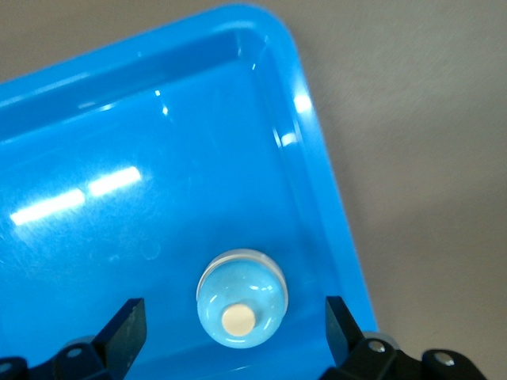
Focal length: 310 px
More than 34 millimetres wide: is that true of the light-blue bell located at (242, 299)? True or false? Answer: true
